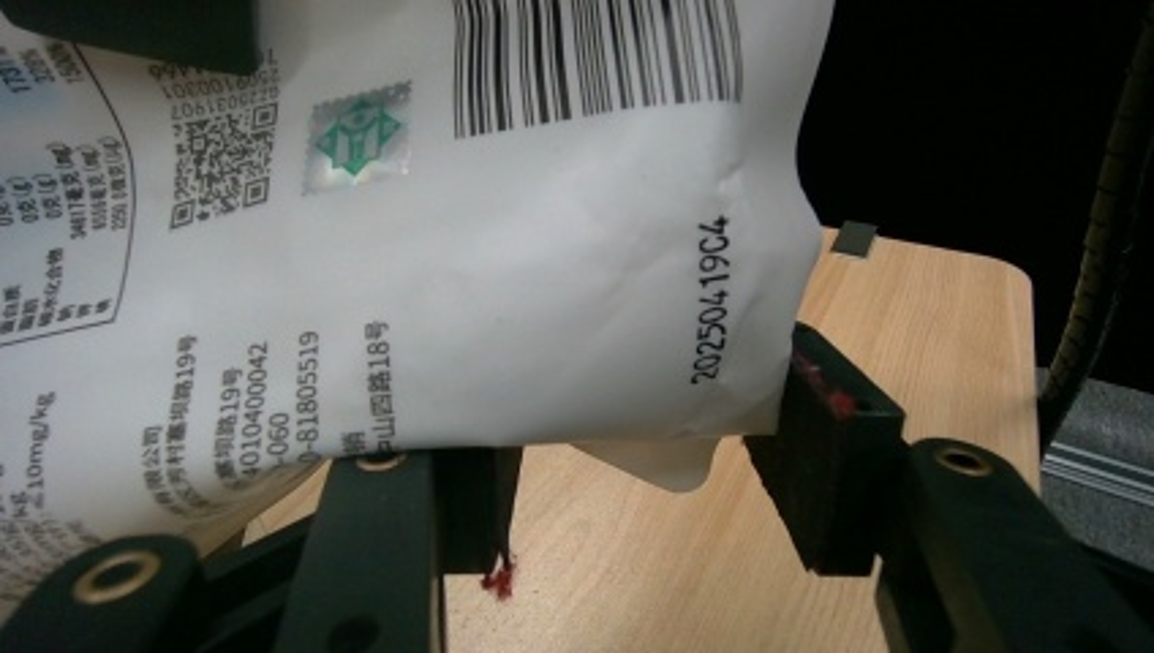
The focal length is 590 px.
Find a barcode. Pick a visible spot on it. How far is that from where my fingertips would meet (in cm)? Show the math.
Where the fingertips would meet: pixel (628, 366), depth ~ 11.4 cm
Barcode: pixel (559, 61), depth ~ 5.9 cm
Forward = object depth - fingertip depth = 5.9 - 11.4 = -5.5 cm
Right of the fingertips ~ -1.1 cm
Down from the fingertips ~ -3.4 cm
Total distance = sqrt(forward**2 + right**2 + down**2) = sqrt((-5.5)**2 + (-1.1)**2 + (-3.4)**2) = 6.6 cm
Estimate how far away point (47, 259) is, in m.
0.07
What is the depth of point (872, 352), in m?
0.28
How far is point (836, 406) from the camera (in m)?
0.07
